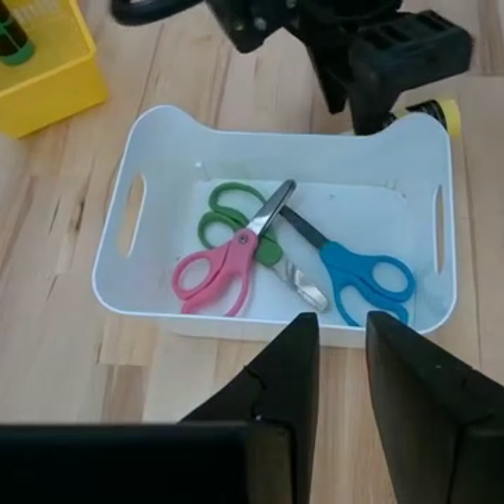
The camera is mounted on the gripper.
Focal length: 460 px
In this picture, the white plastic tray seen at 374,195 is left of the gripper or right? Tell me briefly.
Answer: Hmm, right.
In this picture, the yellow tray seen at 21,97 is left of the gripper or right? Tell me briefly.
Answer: Hmm, left.
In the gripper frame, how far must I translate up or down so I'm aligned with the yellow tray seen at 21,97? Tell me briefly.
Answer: Should be 0.053 m up.
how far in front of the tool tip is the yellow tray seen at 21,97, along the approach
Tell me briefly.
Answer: Estimated 0.268 m.
